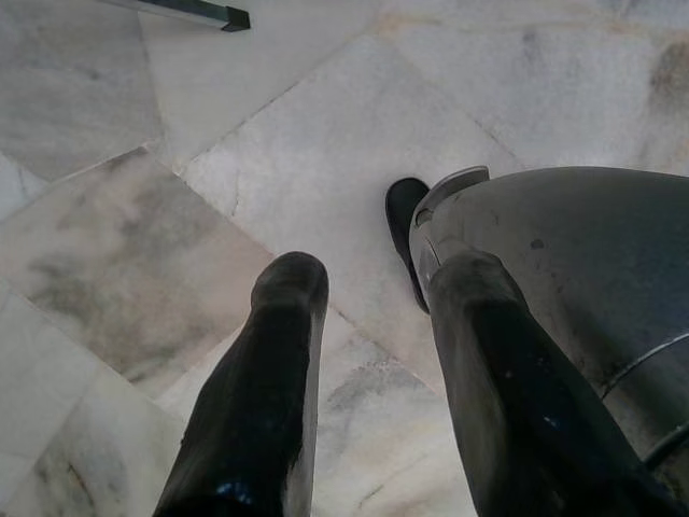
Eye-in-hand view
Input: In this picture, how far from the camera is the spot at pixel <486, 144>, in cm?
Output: 55.5 centimetres
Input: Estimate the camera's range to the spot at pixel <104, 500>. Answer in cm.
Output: 67.4 centimetres
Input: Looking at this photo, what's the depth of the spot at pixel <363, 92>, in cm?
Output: 54.8 centimetres
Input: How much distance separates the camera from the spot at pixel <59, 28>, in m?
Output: 0.541 metres
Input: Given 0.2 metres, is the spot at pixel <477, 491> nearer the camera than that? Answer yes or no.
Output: Yes
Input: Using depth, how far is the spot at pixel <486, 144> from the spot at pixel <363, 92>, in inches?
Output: 6.8 inches
